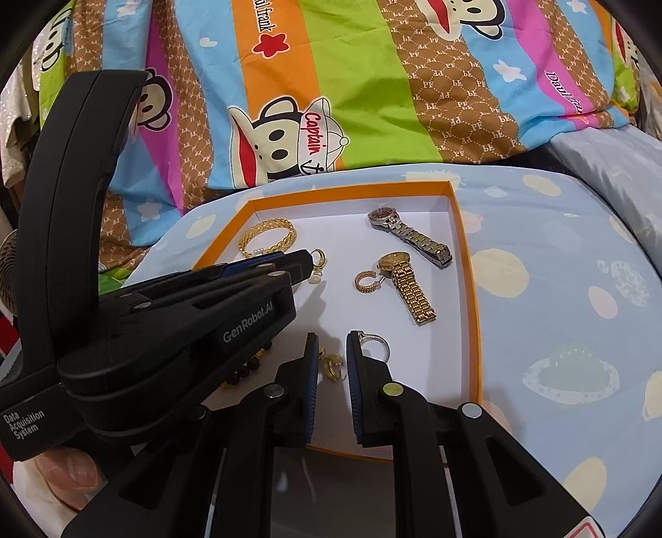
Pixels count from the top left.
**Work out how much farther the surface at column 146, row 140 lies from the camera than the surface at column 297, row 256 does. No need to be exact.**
roughly 277 millimetres

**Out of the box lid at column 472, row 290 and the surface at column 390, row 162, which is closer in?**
the box lid at column 472, row 290

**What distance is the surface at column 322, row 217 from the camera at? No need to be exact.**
roughly 252 millimetres

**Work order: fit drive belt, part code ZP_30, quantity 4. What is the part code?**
The part code is ZP_30.

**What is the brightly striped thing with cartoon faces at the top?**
It looks like a colourful cartoon quilt or blanket.

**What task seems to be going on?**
Picking up or sorting jewellery

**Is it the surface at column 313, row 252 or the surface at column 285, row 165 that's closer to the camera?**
the surface at column 313, row 252

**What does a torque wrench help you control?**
It helps you control how tightly a bolt or nut is fastened.

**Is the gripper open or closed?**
Slightly open

